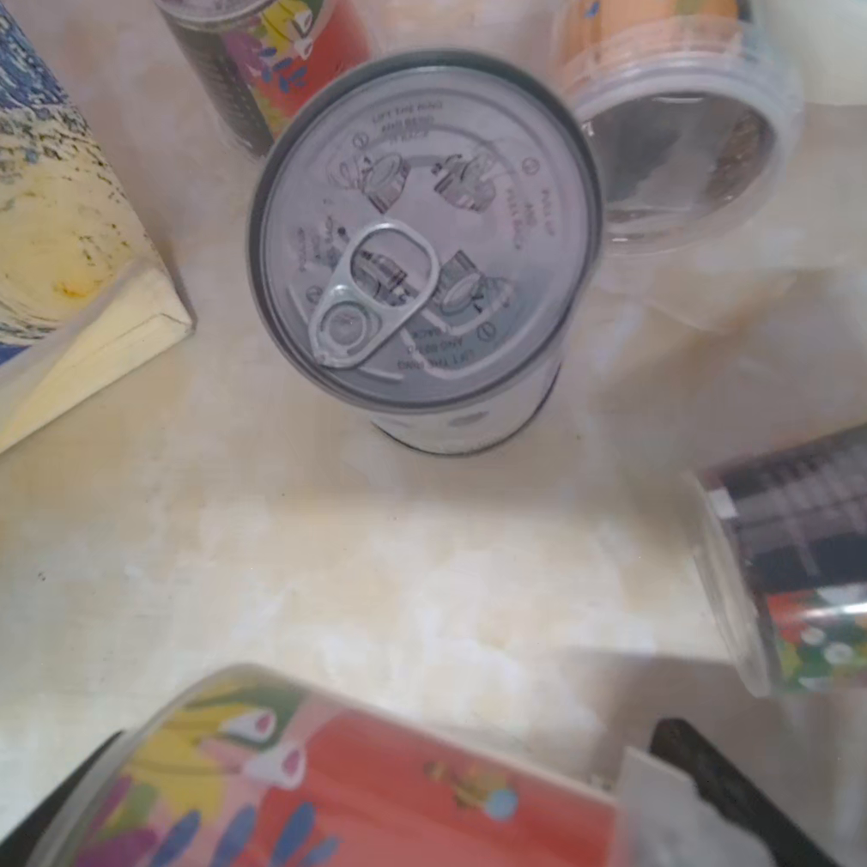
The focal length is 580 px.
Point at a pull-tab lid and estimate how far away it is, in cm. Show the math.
Position in the image: (427, 231)
Endpoints: (364, 409), (483, 55)
Span in the image = √((483 − 364)² + (409 − 55)²) = 373 px
True span ≈ 7.4 cm
Depth = focal length × true span / span in the image = 580 × 7.4 / 373 = 11.5 cm
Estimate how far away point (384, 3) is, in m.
0.229
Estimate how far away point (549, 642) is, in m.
0.182
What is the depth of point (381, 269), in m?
0.123
